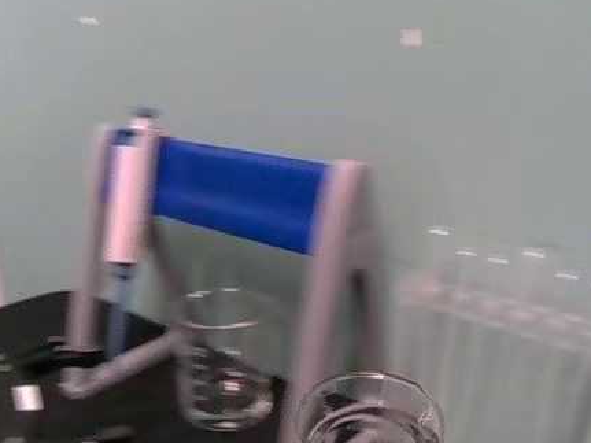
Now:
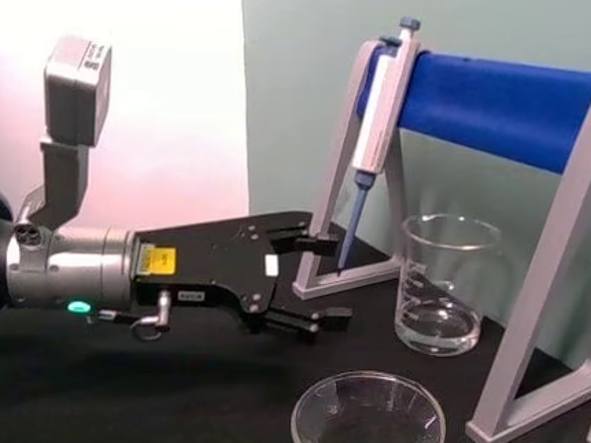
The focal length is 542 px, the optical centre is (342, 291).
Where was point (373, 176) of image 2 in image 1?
[133, 264]
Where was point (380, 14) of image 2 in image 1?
[114, 89]
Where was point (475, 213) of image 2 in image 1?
[245, 283]
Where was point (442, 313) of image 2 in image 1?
[230, 385]
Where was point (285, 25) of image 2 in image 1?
[7, 94]
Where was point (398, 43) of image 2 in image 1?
[138, 132]
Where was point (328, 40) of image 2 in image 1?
[61, 113]
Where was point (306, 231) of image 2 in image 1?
[64, 345]
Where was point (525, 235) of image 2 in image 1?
[295, 297]
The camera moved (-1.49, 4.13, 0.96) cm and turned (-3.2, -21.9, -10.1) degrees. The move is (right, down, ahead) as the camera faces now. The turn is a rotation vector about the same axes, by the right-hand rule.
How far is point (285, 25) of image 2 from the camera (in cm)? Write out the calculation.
Match in image 1: (7, 94)
Lens distortion: small
Without the rotation = (7, 94) rotated by (3.2, 21.9, 10.1) degrees = (279, 54)
Parallax in y = 54 − 25 = 29 px
Pixels from centre = 54 − 291 = -237 px
Depth = (focal length × move down − pixels from centre × move ahead) ÷ parallax = (542 × 4.13 − (-237) × 0.96) ÷ 29 = (2238.46 − (-227.52)) ÷ 29 = 2465.98 ÷ 29 = 85.0 cm
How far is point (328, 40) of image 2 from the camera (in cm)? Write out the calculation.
Match in image 1: (61, 113)
Lens distortion: small
Without the rotation = (61, 113) rotated by (3.2, 21.9, 10.1) degrees = (320, 73)
Parallax in y = 73 − 40 = 33 px
Pixels from centre = 73 − 291 = -218 px
Depth = (focal length × move down − pixels from centre × move ahead) ÷ parallax = (542 × 4.13 − (-218) × 0.96) ÷ 33 = (2238.46 − (-209.28)) ÷ 33 = 2447.74 ÷ 33 = 74.2 cm
